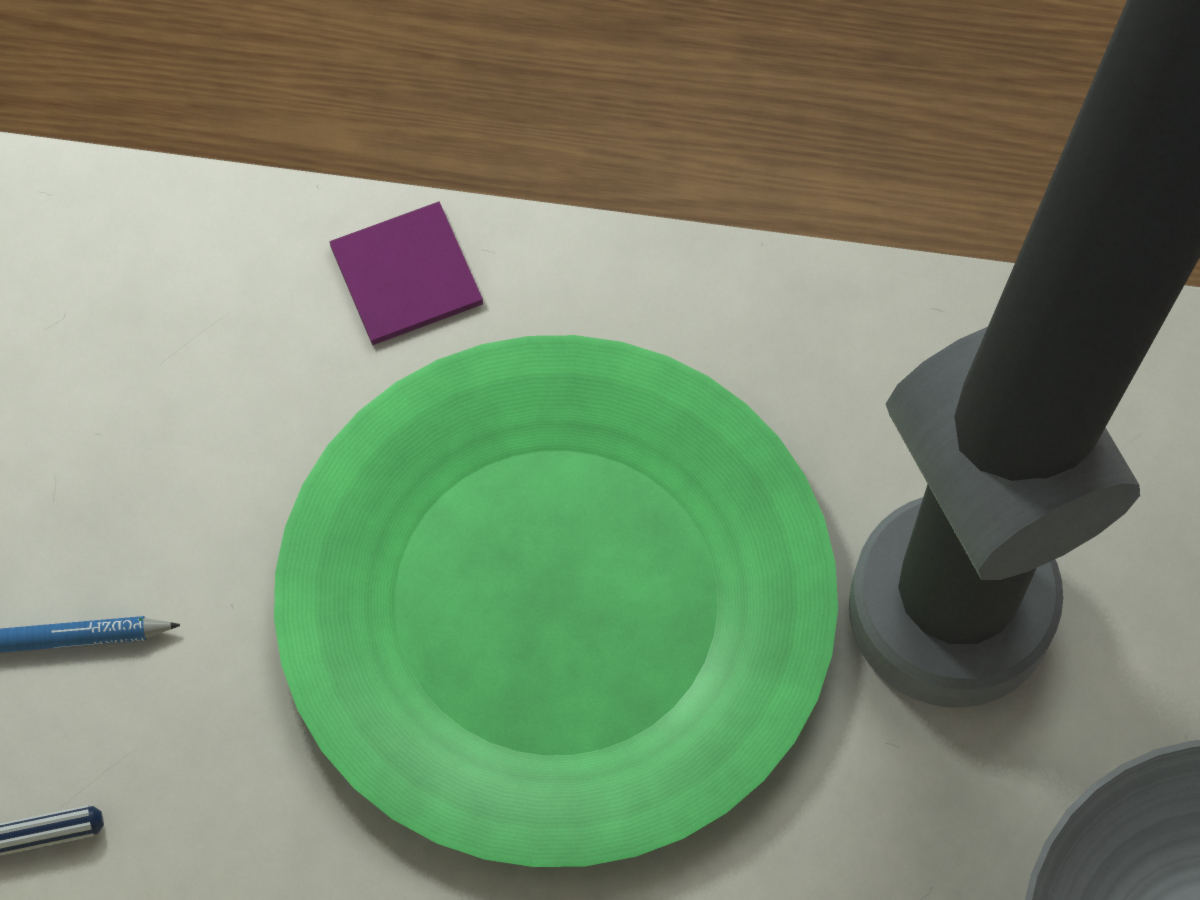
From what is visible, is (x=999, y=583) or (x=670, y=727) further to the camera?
(x=670, y=727)

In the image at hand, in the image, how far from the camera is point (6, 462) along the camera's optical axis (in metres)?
1.317

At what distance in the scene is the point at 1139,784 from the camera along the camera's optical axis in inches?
48.24

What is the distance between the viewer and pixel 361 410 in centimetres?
131.1

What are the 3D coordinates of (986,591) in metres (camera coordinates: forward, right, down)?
(1.182, 0.167, 0.061)

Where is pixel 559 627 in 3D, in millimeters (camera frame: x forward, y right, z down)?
(1283, -19, 83)

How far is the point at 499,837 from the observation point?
1233mm

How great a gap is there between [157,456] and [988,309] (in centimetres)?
41.2

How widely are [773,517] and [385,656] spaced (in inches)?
7.62

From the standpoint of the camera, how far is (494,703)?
1268mm

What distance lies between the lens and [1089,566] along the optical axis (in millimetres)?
1301

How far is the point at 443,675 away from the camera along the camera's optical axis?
4.178ft

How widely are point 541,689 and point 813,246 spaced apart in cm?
26.7

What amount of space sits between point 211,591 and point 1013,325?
0.467 m

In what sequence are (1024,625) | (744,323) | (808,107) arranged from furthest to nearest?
(808,107), (744,323), (1024,625)

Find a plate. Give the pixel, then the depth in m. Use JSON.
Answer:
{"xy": [555, 601], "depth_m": 1.288}

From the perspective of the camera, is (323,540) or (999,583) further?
(323,540)

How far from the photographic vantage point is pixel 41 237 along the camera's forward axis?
1364 mm
